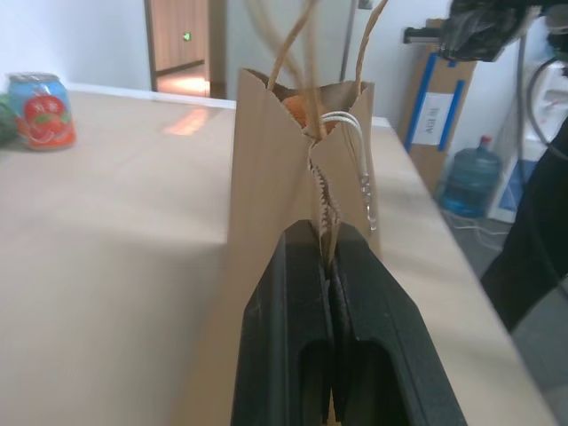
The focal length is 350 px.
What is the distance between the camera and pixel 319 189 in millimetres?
85

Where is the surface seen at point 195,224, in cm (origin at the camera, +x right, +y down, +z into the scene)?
(-8.3, 1.1, 32.4)

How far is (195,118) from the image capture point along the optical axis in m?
0.656

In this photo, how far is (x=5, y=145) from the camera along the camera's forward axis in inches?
17.60

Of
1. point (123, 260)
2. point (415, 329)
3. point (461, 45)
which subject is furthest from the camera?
point (123, 260)

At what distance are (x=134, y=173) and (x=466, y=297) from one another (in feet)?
1.208

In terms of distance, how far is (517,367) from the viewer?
0.701 feet

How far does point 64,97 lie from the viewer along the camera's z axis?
1.453 ft

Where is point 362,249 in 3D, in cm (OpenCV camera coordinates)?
(1.6, 0.8, 7.3)

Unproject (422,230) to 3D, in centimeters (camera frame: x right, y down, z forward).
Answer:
(14.1, 1.9, 35.8)

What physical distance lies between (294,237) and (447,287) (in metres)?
0.248

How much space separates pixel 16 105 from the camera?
1.351 ft

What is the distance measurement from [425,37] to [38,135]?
0.446m

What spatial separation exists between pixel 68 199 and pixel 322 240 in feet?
1.157

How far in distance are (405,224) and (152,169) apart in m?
0.303

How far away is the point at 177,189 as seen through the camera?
1.266 ft

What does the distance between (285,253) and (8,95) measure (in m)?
0.498

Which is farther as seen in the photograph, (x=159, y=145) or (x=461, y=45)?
(x=159, y=145)

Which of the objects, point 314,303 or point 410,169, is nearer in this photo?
point 314,303

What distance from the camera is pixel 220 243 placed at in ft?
0.981

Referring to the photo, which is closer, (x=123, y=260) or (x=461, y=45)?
(x=461, y=45)

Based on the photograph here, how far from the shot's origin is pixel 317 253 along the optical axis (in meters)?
0.072

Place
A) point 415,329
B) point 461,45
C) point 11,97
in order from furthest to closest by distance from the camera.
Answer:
point 11,97 > point 461,45 > point 415,329
